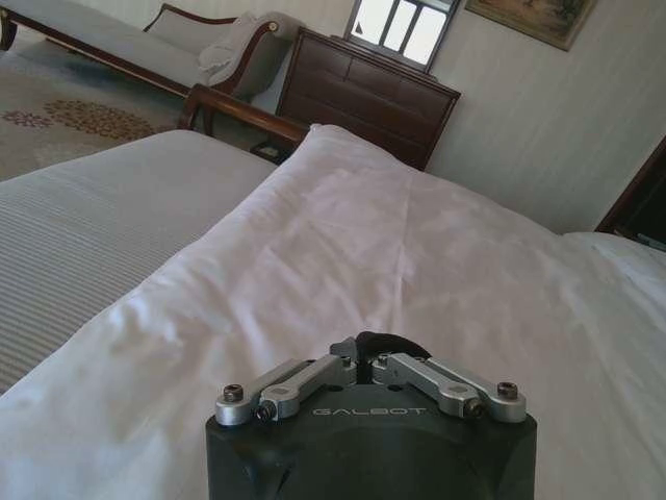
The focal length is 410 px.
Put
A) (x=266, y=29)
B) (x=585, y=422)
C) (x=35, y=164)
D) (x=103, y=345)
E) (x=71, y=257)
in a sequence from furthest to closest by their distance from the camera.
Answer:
(x=266, y=29)
(x=35, y=164)
(x=71, y=257)
(x=585, y=422)
(x=103, y=345)

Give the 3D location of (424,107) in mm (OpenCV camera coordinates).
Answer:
(610, -1000, 2788)

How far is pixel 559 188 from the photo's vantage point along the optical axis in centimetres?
330.4

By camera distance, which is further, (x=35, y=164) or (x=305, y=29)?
(x=305, y=29)

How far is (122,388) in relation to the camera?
32.9cm

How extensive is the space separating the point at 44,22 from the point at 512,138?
3426 millimetres

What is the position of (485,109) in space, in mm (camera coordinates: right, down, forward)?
(1168, -1119, 3159)

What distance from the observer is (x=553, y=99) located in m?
3.053

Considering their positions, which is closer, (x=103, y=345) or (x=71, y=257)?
(x=103, y=345)

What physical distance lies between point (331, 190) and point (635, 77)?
123.27 inches

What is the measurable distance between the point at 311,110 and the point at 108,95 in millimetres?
1416

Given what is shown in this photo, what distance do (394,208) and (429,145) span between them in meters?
2.128

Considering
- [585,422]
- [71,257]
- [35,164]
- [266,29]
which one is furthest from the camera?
[266,29]

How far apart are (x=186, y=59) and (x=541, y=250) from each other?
268.1cm

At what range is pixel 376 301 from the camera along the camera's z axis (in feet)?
1.914

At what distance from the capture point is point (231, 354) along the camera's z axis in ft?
1.359

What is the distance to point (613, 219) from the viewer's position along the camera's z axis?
320.5cm

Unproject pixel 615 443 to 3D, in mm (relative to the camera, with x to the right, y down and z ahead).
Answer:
(365, 245, 528)

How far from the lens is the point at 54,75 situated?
9.115 ft

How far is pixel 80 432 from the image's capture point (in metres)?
0.287

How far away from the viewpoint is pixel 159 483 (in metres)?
0.274

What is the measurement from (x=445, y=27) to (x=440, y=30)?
4.0 centimetres

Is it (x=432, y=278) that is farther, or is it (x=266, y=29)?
(x=266, y=29)
